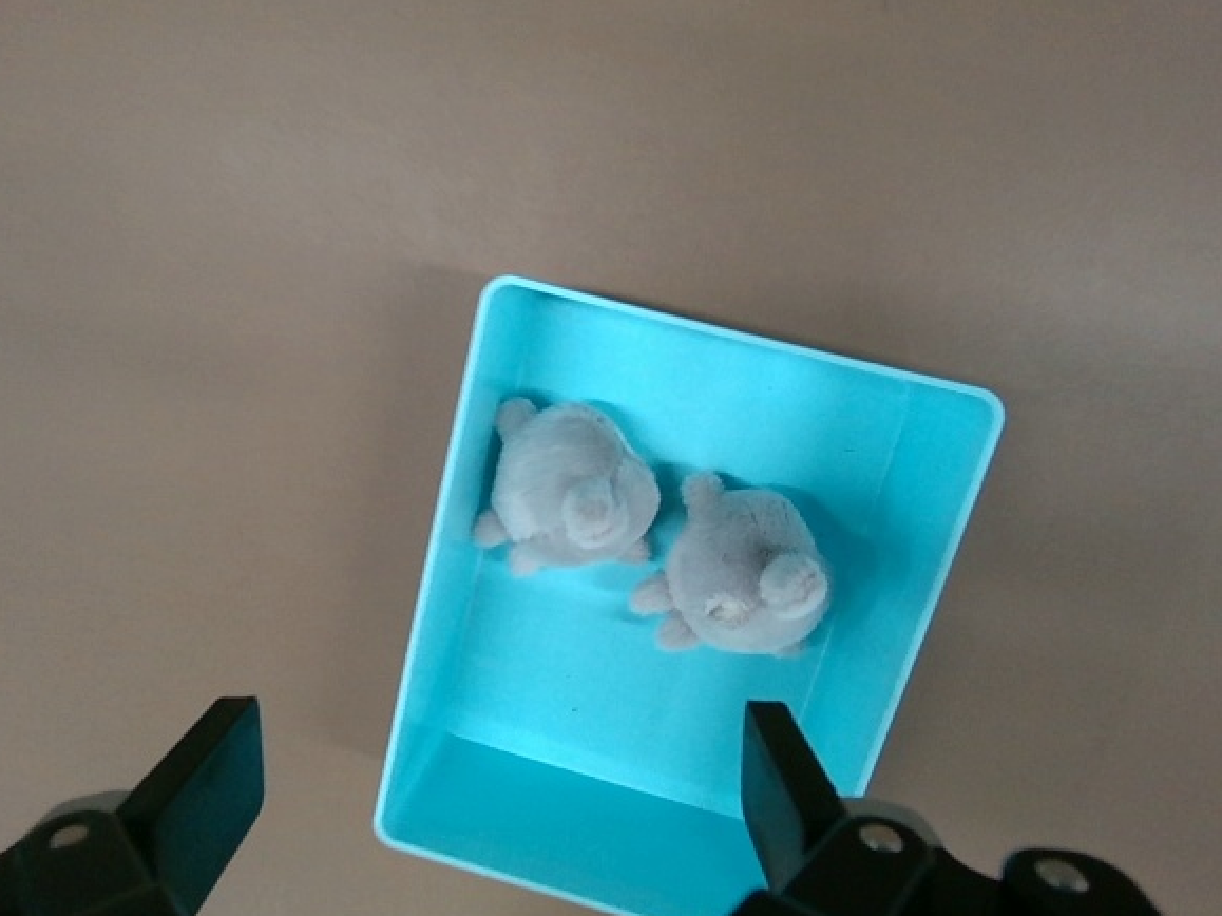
<question>Width of the plush at x=573, y=494 greater than 4 centimeters? Return a boolean.</question>
<answer>True</answer>
<question>Between the blue container and the plush at x=573, y=494, which is at greater depth?</question>
<answer>blue container</answer>
<question>Could you tell me how far apart the blue container at x=562, y=752 and the plush at x=573, y=494 really are? (in cm)</question>
<answer>21.9</answer>
